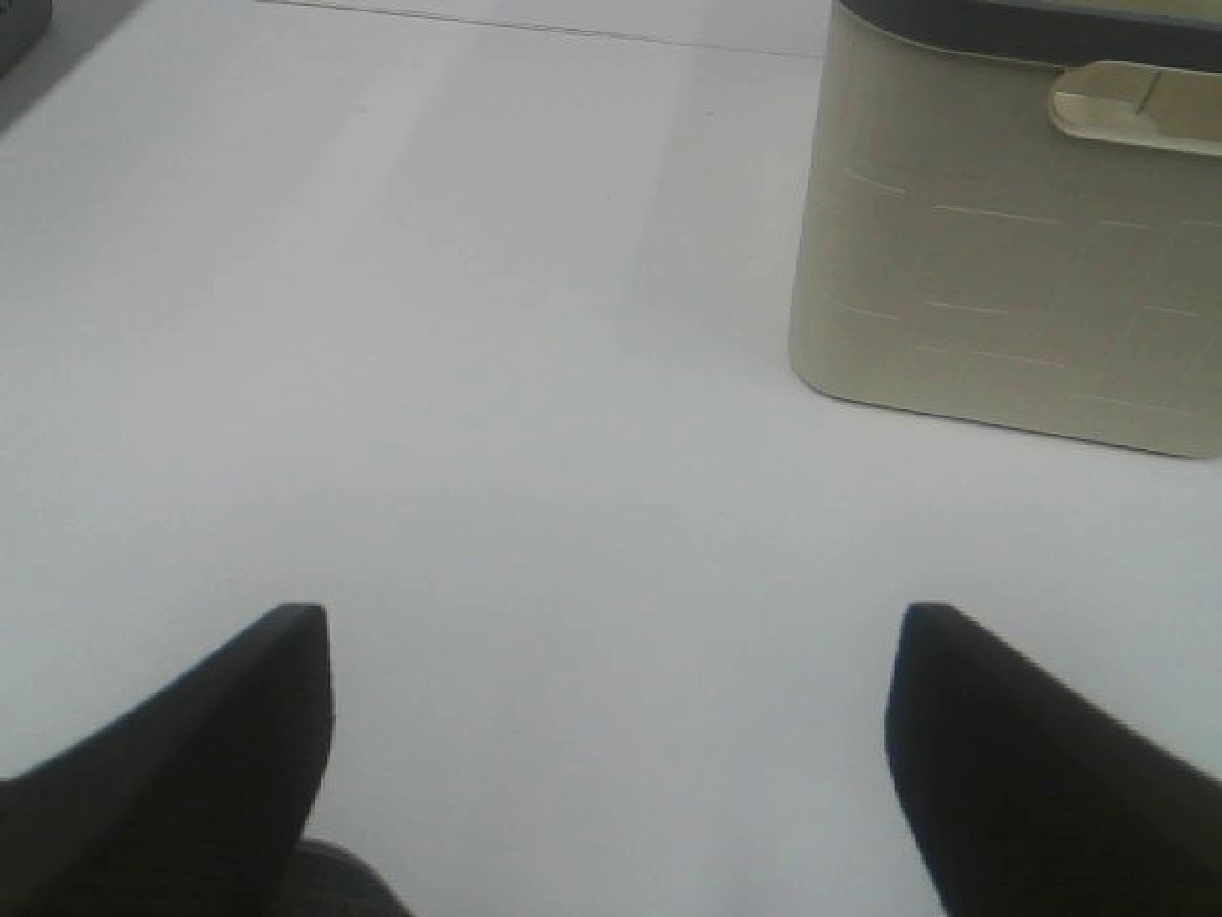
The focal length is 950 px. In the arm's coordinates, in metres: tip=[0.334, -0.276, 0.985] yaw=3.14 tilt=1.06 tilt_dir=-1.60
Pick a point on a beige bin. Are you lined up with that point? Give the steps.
Beige bin: at (1012, 256)
Going straight down, the gripper lands: below the picture
Offset right in the picture ≈ 0.166 m
Offset up in the picture ≈ 0.232 m
Picture right, in the arm's axes = (cos(yaw), sin(yaw)) = (cos(3.14), sin(3.14)) = (-1.000, 0.002)
Picture up, in the arm's axes = (-sin(yaw), cos(yaw)) = (-0.002, -1.000)
Move = offset right * picture right + offset up * picture up = 0.166 * (-1.000, 0.002) + 0.232 * (-0.002, -1.000) = (-0.166, -0.232) m
New position = tip + move = (0.334, -0.276) + (-0.166, -0.232) = (0.168, -0.508) m
Length of the move = sqrt((-0.166)^2 + (-0.232)^2) = 0.285 m
Lined up (within 0.02 m)? 0.285 >= 0.02, so no
